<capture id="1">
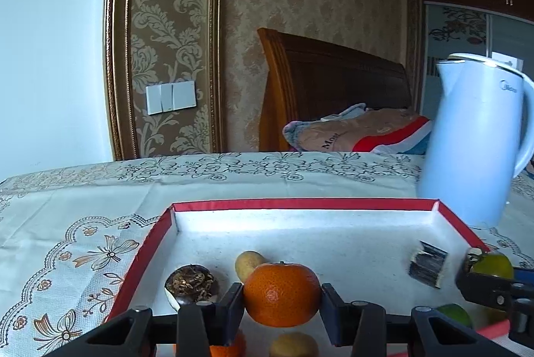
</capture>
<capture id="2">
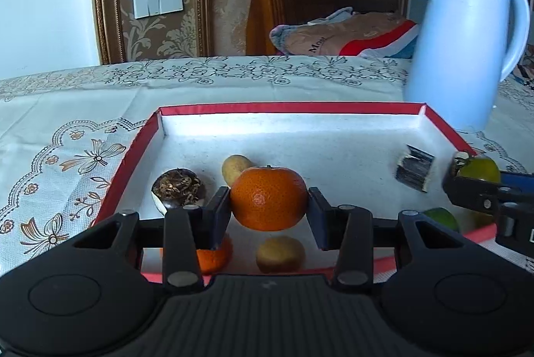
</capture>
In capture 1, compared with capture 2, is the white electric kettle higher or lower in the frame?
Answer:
lower
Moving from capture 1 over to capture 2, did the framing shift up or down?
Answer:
down
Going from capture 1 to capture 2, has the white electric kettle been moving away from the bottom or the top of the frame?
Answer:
the bottom
